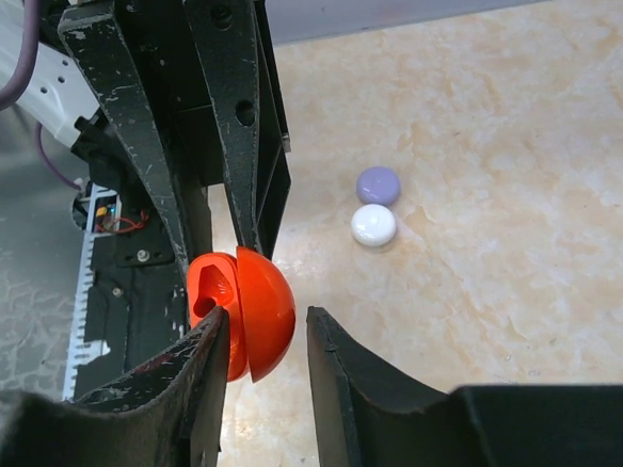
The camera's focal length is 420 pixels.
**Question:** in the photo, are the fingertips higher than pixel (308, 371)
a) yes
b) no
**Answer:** a

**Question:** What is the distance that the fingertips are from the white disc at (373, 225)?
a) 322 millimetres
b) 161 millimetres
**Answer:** a

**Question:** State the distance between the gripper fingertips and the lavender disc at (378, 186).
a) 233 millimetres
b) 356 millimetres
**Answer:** b

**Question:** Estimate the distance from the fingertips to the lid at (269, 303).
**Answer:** 9 millimetres

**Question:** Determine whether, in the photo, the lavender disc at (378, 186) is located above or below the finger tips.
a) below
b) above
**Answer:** b

